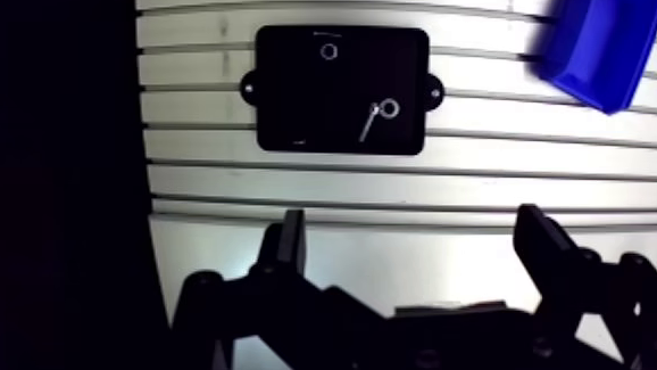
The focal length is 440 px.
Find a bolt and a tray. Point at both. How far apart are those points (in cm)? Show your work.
Bolt: at (368, 125), depth ≈ 51.4 cm
Tray: at (298, 97), depth ≈ 50.8 cm
Difference in the image plane ≈ 8.9 cm
Depth difference = 51.4 - 50.8 = 0.6 cm
Distance = sqrt(difference in the image plane^2 + depth difference^2) = sqrt(8.9^2 + 0.6^2) = 8.9 cm
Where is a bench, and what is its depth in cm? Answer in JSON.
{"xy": [309, 188], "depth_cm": 55.5}
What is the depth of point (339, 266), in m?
0.577
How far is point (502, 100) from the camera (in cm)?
50.8
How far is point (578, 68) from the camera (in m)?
0.484
